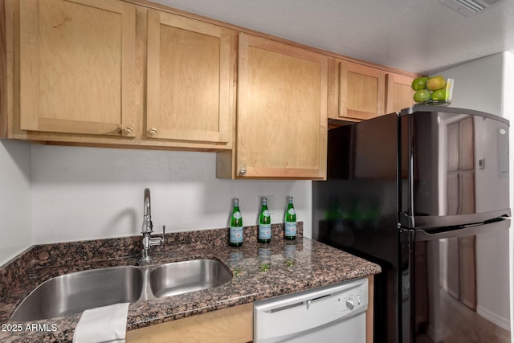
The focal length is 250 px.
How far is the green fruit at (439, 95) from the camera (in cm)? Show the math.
Edge pixels: (431, 94), (446, 94)
Physical span ≈ 8.5 cm
Span in the image = 446 - 431 = 15 px
Distance from the camera = focal length × physical span / span in the image = 250 × 8.5 / 15 = 141.7 cm
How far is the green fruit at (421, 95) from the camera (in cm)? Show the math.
Edge pixels: (413, 96), (431, 96)
Physical span ≈ 10.4 cm
Span in the image = 431 - 413 = 18 px
Distance from the camera = focal length × physical span / span in the image = 250 × 10.4 / 18 = 144.4 cm
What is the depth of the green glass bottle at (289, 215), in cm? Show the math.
Edge pixels: (290, 196), (290, 240)
Physical span ≈ 30.4 cm
Span in the image = 240 - 196 = 44 px
Distance from the camera = focal length × physical span / span in the image = 250 × 30.4 / 44 = 172.7 cm
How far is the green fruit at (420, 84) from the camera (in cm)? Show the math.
Edge pixels: (411, 83), (426, 83)
Physical span ≈ 9.1 cm
Span in the image = 426 - 411 = 15 px
Distance from the camera = focal length × physical span / span in the image = 250 × 9.1 / 15 = 151.7 cm
